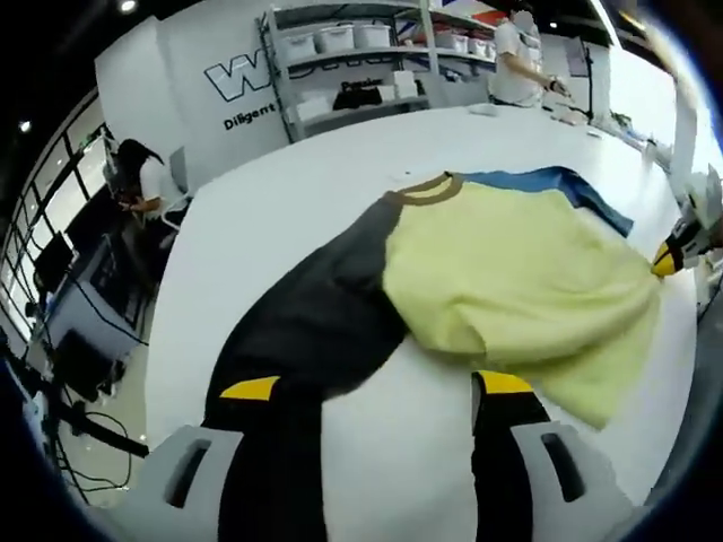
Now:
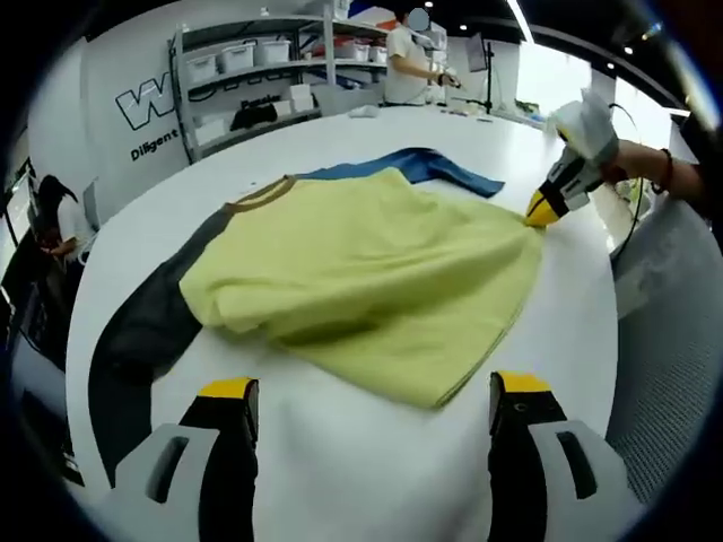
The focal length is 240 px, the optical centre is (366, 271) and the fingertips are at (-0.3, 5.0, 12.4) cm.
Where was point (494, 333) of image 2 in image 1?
[634, 373]
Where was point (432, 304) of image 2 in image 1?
[605, 342]
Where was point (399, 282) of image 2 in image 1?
[607, 324]
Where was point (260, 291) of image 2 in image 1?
[504, 317]
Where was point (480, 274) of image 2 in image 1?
[632, 320]
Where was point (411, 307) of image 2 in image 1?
[597, 344]
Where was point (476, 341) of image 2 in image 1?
[625, 378]
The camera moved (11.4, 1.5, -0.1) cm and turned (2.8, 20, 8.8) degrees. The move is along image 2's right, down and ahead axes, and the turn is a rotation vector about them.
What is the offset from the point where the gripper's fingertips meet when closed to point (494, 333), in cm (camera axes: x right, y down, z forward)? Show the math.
Same point in image 1: (634, 373)
Lens distortion: too large to triangulate
Depth ≈ 17.4 cm
Right of the camera ≈ 10.6 cm
Down from the camera ≈ 5.1 cm
From the fingertips = (right, down, depth) − fingertips = (10.6, 5.1, 17.4) − (-0.3, 5.0, 12.4) = (10.9, 0.1, 5.0) cm
Between the fingers? no
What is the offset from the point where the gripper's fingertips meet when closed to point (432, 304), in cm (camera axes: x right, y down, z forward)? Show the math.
Same point in image 1: (605, 342)
Lens distortion: too large to triangulate
Depth ≈ 19.9 cm
Right of the camera = (x − centre x) × depth ÷ focal length = (432 − 366) × 19.9 ÷ 240 = 5.5 cm
Down from the camera = (y − centre y) × depth ÷ focal length = (304 − 271) × 19.9 ÷ 240 = 2.7 cm
From the fingertips = (right, down, depth) − fingertips = (5.5, 2.7, 19.9) − (-0.3, 5.0, 12.4) = (5.8, -2.3, 7.5) cm
Between the fingers? no
